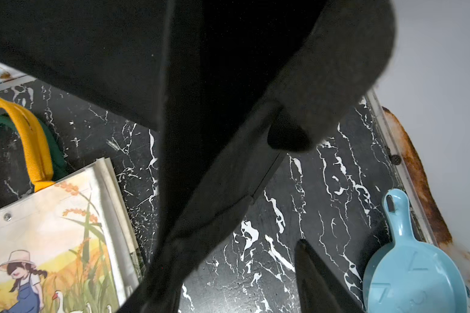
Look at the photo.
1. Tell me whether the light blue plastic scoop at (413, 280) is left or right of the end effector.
It's right for the light blue plastic scoop at (413, 280).
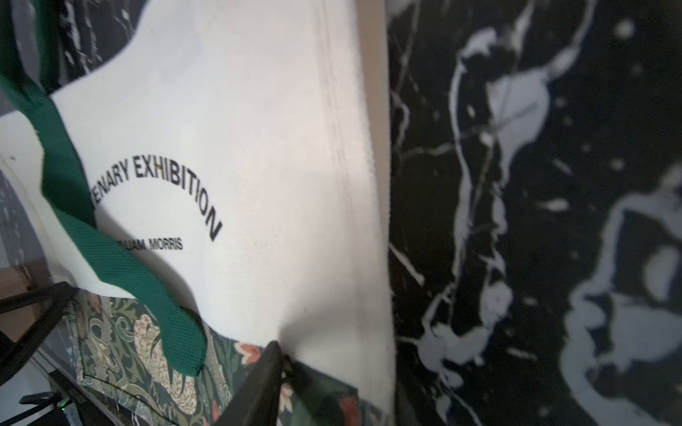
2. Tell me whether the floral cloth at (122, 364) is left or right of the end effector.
It's left for the floral cloth at (122, 364).
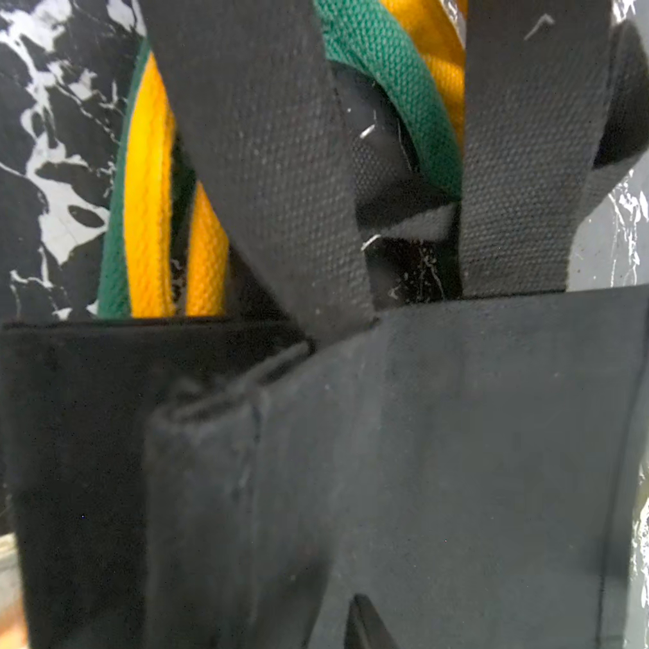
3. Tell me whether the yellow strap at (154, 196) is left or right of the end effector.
It's left for the yellow strap at (154, 196).
